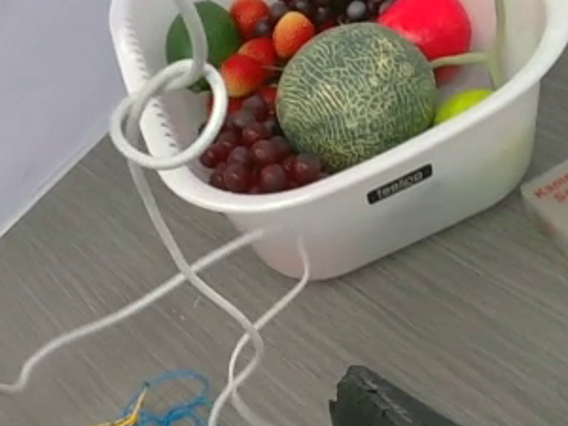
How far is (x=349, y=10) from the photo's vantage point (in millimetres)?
696

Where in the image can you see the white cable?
(209, 290)

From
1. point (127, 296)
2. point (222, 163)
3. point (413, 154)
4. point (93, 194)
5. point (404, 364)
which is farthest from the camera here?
point (93, 194)

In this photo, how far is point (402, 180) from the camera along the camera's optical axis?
509mm

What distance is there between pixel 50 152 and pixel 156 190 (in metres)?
0.19

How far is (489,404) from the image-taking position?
0.51 metres

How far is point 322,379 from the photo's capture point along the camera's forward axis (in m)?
0.55

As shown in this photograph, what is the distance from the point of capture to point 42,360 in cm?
63.6

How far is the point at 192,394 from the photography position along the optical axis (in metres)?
0.57

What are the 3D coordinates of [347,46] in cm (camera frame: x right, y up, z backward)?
(4.3, 11.9, -56.4)

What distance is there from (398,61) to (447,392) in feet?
0.78

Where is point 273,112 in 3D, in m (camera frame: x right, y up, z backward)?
(-0.011, 0.084, -0.648)

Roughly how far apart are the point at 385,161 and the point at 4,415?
39.4cm

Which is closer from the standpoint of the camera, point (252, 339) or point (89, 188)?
point (252, 339)

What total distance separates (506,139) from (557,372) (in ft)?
0.52

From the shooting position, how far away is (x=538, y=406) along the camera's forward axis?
0.50 meters

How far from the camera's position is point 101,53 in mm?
819

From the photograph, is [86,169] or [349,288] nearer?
[349,288]
